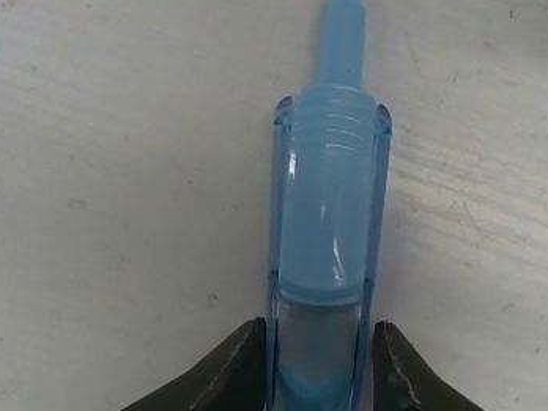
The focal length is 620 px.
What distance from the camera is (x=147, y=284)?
15.3 cm

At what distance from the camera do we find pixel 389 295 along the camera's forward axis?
0.145 m

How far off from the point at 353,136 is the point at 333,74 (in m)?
0.019

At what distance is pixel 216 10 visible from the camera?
0.155 meters

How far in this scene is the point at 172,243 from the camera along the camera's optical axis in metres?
0.153

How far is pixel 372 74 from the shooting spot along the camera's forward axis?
0.489ft

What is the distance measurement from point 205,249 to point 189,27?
0.175 ft

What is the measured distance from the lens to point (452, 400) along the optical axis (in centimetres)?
9.1

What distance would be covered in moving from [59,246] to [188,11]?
0.065 m

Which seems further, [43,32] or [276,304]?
[43,32]

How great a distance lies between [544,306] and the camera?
14.0 cm

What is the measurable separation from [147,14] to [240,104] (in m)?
0.031

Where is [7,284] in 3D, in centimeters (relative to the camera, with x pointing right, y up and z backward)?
(-6.5, -2.0, -15.8)

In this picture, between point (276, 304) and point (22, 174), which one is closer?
point (276, 304)

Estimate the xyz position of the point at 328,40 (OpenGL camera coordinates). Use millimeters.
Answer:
(13, 38, -145)

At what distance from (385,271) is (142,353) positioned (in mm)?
62

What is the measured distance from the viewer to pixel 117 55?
0.158 metres

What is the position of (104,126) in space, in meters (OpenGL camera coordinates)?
(-0.040, 0.019, -0.157)

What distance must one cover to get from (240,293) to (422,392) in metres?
0.064

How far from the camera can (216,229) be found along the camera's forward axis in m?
0.152
